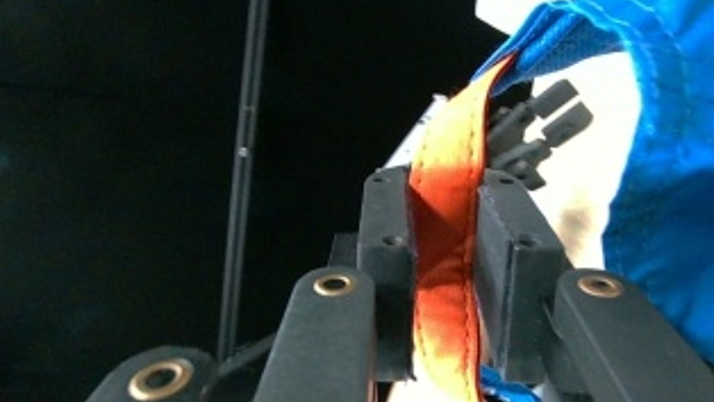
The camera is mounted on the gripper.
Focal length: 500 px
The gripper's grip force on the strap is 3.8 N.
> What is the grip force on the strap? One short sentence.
The grip force on the strap is 3.8 N.
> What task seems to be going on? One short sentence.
The gripper is holding an orange strap attached to a blue fabric item.
> camera to the spot at pixel 112,219 distance pls
127 centimeters.
> Need depth of the orange strap near 444,246 from the camera.
12 centimeters.
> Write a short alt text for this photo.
Robot gripper pinching an orange fabric strap
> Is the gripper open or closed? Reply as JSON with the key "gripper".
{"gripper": "closed"}
